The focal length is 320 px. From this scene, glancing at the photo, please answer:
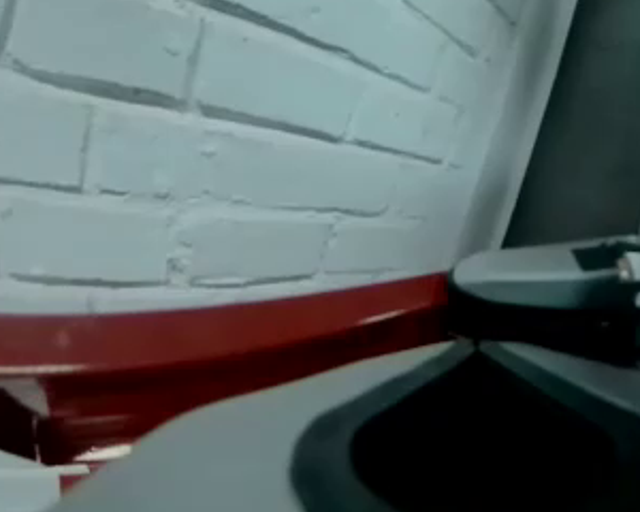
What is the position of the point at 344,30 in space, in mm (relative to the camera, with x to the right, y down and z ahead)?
(7, -165, 209)

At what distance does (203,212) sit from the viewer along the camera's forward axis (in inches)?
9.36

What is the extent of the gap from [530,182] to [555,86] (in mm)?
133

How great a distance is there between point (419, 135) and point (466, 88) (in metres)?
0.08

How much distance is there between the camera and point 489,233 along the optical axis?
0.38 metres

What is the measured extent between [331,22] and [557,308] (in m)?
0.24

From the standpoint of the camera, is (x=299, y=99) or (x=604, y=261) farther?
(x=299, y=99)

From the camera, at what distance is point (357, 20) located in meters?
0.21

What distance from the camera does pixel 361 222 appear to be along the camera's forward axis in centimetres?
30.5

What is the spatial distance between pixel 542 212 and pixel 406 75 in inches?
9.53

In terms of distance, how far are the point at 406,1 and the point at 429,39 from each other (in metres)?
0.04

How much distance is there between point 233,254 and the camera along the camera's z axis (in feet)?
0.86

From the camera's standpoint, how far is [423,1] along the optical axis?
0.21 meters

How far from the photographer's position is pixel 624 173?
0.763ft

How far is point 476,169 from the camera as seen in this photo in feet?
1.12

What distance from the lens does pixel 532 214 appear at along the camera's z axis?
0.34 m

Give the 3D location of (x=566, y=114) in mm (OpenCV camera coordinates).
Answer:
(285, -167, 280)

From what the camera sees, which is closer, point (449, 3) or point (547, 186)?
point (449, 3)

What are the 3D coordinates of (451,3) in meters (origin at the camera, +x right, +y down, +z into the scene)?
(0.104, -0.235, 0.224)

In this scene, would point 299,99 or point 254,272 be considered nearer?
point 299,99

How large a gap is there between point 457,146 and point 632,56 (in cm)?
24.3
